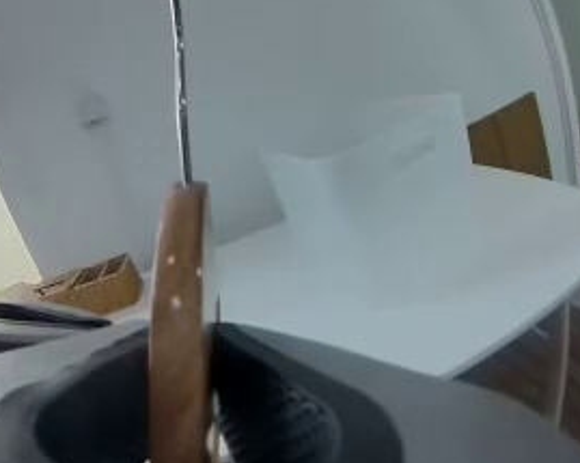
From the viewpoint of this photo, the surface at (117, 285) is 67.5 centimetres away.
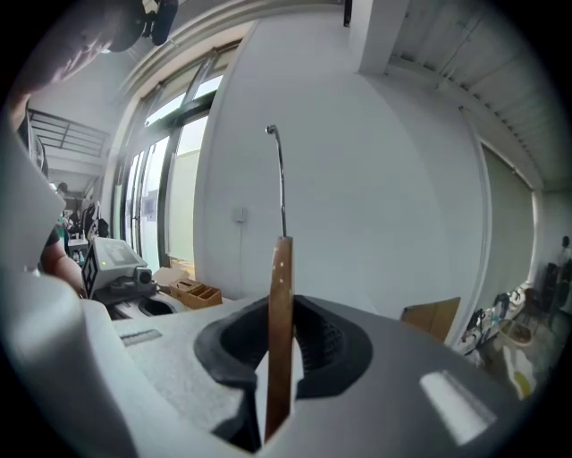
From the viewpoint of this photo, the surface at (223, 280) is 82.4 centimetres away.
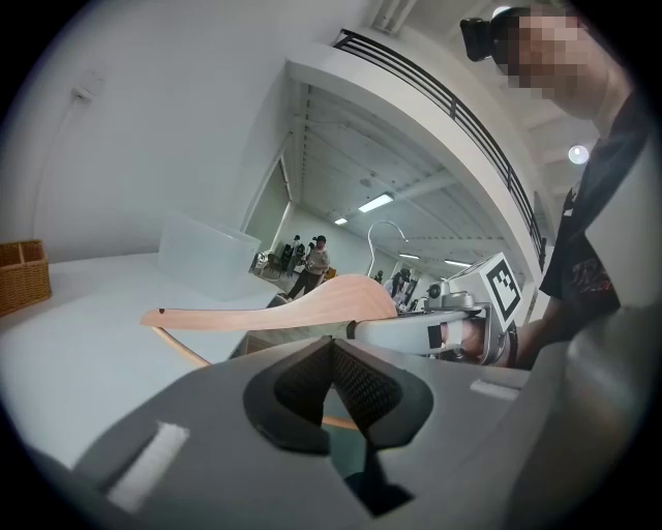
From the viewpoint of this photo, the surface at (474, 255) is 335.2 centimetres away.
